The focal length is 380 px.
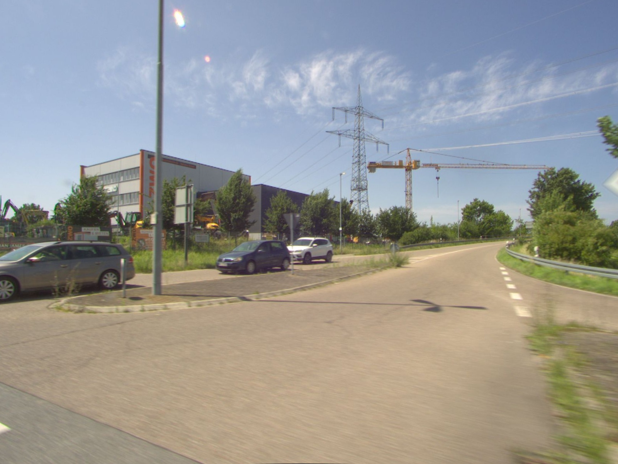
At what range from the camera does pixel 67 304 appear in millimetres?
8289

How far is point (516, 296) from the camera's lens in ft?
38.6

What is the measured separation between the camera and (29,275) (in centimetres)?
962

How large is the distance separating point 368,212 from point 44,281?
5719cm

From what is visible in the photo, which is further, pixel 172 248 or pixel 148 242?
pixel 172 248

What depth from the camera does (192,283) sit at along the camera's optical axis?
40.5 ft

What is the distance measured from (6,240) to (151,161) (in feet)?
118

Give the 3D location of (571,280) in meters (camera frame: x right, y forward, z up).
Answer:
(10.45, 15.28, -1.87)

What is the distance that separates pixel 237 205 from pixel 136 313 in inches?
1236

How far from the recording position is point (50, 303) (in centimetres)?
889

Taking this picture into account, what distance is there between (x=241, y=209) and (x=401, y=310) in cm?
3096

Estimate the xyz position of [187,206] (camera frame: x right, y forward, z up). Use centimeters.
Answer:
(-635, 1973, 129)

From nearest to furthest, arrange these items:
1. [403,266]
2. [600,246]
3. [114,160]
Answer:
[403,266] < [600,246] < [114,160]

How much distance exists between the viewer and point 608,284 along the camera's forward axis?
13.8m

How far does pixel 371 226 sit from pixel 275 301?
177 feet

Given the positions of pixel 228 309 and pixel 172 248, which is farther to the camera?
pixel 172 248

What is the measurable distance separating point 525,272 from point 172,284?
17321mm

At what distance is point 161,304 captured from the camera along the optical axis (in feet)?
28.2

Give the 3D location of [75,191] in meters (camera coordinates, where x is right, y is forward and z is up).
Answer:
(-16.50, 26.51, 2.75)

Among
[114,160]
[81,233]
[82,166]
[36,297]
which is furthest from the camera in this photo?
[82,166]

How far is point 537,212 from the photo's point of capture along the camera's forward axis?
38041 millimetres

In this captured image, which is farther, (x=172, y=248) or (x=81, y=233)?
(x=172, y=248)

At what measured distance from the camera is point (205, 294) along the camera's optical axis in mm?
10141
